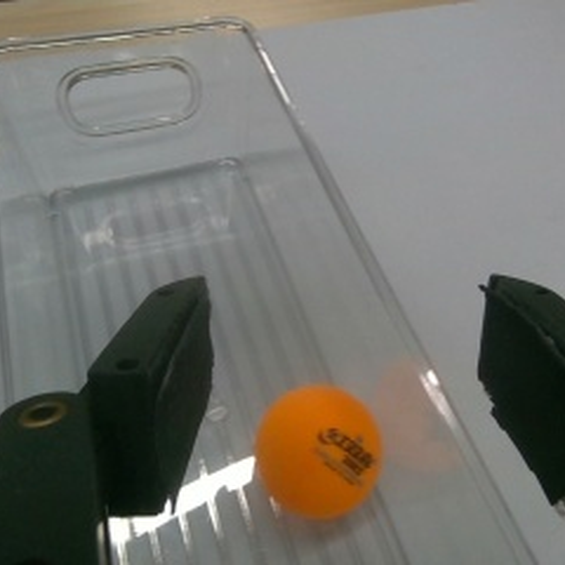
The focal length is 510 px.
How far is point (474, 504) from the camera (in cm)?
18.2
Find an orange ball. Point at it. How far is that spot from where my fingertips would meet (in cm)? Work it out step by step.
Where the fingertips would meet: pixel (340, 316), depth ≈ 11.4 cm
Orange ball: pixel (318, 448), depth ≈ 14.2 cm
Ahead = object depth − fingertip depth = 14.2 − 11.4 = 2.8 cm
Right of the fingertips ≈ -0.3 cm
Down from the fingertips ≈ 3.9 cm
Total distance = √(ahead² + right² + down²) = √(2.8² + (-0.3)² + 3.9²) = 4.8 cm
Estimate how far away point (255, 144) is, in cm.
26.5
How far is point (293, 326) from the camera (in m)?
0.21
